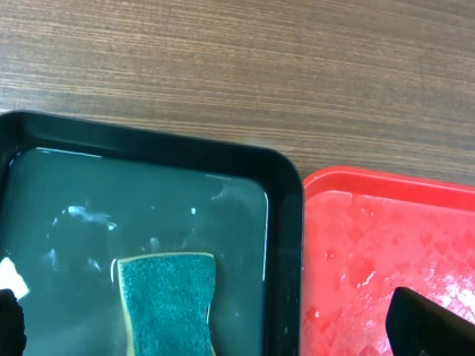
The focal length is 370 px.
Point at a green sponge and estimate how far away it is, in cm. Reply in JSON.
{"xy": [167, 279], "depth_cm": 20.1}
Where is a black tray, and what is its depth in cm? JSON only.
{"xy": [19, 131], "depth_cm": 21.3}
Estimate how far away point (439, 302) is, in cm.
26.0
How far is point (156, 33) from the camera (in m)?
0.28
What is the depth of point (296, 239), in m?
0.21
